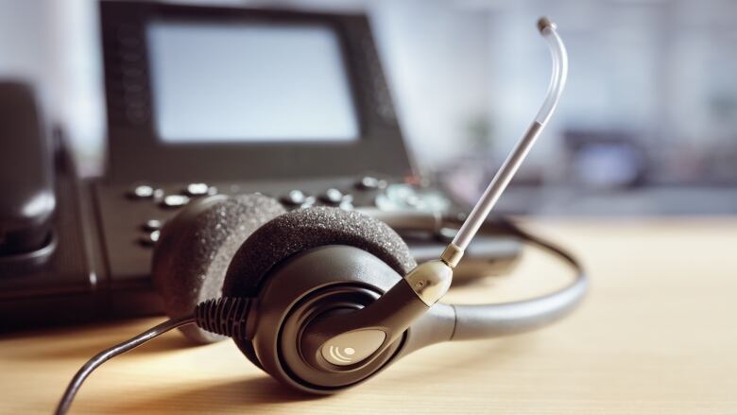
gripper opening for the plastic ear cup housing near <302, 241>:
5.4 centimetres
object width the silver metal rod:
0.4 centimetres
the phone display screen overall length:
10.5 centimetres
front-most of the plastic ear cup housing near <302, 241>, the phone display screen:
the plastic ear cup housing
